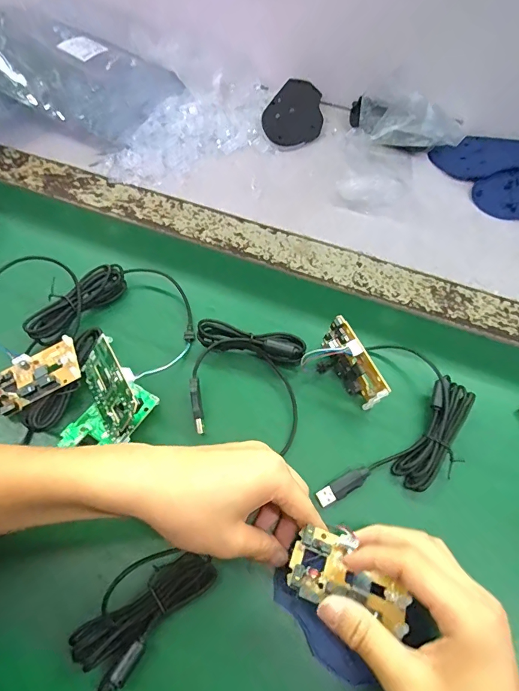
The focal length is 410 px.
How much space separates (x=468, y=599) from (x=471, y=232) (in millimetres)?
386

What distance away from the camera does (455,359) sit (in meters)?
0.382

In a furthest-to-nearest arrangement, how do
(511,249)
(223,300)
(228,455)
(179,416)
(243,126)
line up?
(243,126) → (511,249) → (223,300) → (179,416) → (228,455)

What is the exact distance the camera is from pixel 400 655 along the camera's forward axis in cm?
22.4

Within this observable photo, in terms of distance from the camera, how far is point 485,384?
371 millimetres

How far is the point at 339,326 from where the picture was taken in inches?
13.87

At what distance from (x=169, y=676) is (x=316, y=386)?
0.241 metres

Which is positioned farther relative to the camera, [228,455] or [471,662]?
[228,455]

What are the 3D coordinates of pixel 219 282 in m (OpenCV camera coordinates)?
(-0.042, -0.065, 0.423)

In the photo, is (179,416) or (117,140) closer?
(179,416)

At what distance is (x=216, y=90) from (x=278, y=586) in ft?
1.848

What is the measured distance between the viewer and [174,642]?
0.947 feet

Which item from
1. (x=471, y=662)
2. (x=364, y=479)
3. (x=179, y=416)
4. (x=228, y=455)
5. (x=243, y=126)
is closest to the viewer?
(x=471, y=662)

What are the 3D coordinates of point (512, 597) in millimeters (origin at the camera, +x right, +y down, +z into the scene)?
(186, 185, 302)

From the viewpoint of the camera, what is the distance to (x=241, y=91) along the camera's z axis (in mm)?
563

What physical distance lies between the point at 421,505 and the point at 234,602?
16.2 centimetres

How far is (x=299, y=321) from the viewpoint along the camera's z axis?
0.407 metres

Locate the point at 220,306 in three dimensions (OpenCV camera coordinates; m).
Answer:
(-0.039, -0.039, 0.411)

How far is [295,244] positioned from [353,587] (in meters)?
0.322

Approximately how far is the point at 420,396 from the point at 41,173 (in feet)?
1.606

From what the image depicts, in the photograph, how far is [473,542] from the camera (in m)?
0.320

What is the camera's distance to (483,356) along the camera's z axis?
386 millimetres
